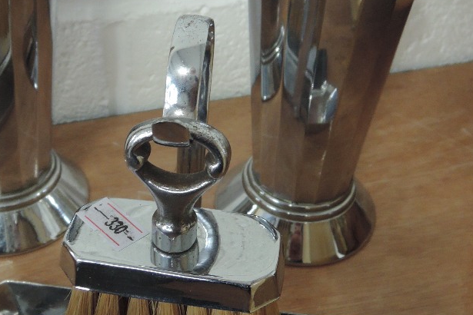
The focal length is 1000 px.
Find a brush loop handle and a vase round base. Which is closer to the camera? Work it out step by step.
Brush loop handle: pixel (176, 183), depth ≈ 31.6 cm
Vase round base: pixel (5, 213), depth ≈ 42.3 cm
Comparison: 31.6 < 42.3
Closer: brush loop handle
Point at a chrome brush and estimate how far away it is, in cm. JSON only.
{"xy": [176, 268], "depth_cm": 31.8}
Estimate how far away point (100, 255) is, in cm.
32.2
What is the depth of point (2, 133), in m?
0.402
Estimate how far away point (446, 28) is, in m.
0.557
